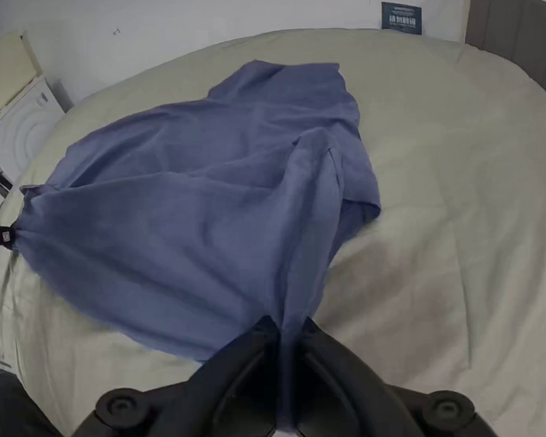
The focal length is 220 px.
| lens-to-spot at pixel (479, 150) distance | 0.170 meters. |
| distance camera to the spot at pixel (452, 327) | 0.105 meters. |
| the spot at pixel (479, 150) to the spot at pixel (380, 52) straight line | 0.359 meters. |
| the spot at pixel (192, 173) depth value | 0.204 meters. |
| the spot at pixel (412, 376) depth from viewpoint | 0.097 meters. |
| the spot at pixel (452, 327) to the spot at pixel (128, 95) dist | 0.855 meters. |
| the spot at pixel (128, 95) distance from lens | 0.544 meters. |
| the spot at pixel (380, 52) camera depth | 0.373 meters. |
